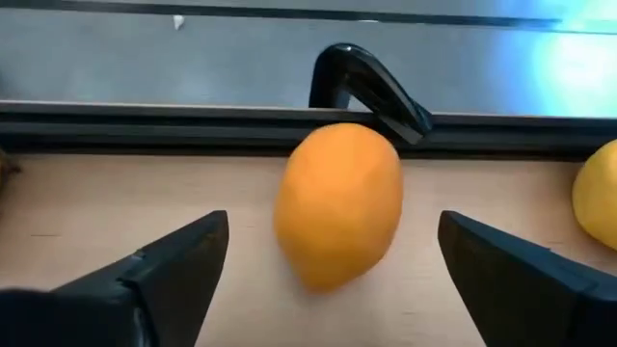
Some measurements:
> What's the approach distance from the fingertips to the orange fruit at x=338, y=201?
Approximately 0.019 m.
